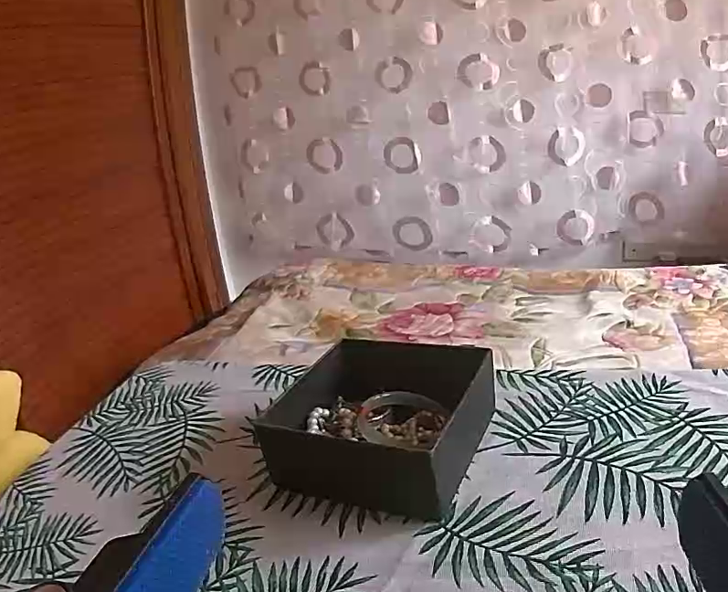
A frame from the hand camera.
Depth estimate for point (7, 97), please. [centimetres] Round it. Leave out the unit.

89

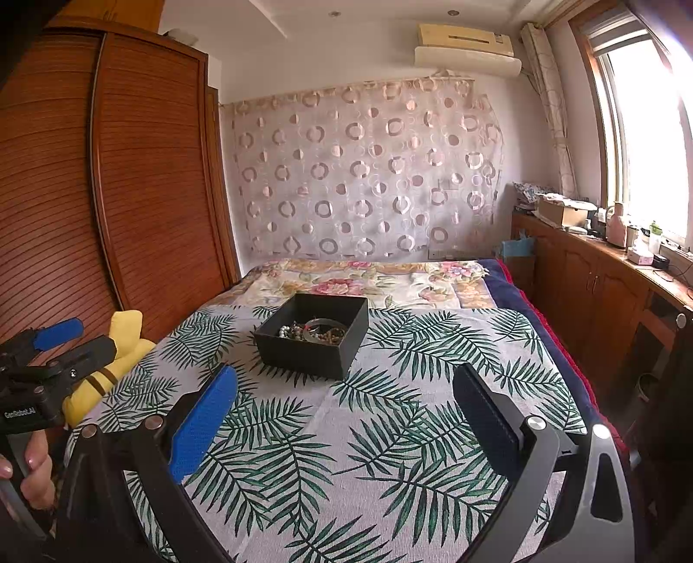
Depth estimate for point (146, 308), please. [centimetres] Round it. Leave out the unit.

86

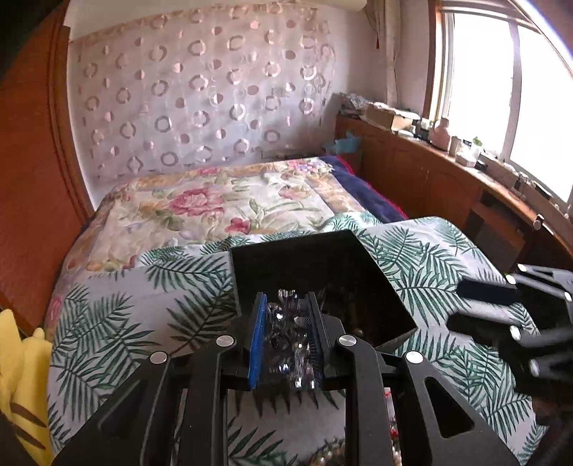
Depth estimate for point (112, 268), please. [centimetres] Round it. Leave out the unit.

54

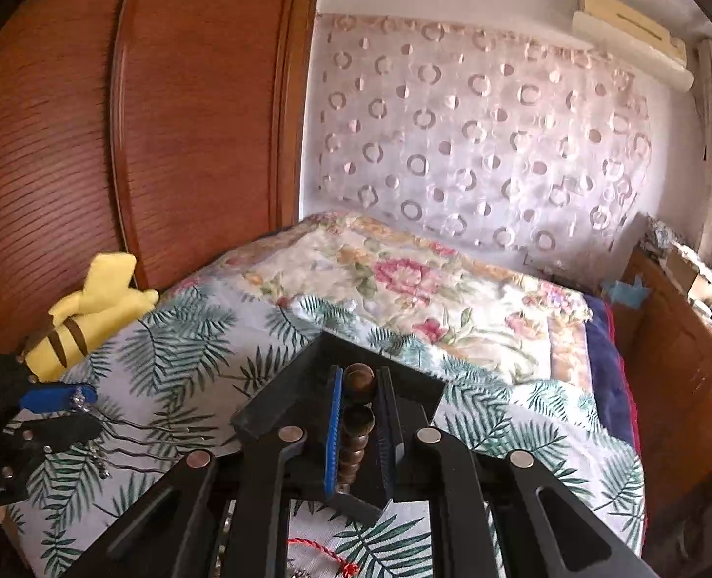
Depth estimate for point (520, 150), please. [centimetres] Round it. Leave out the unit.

149

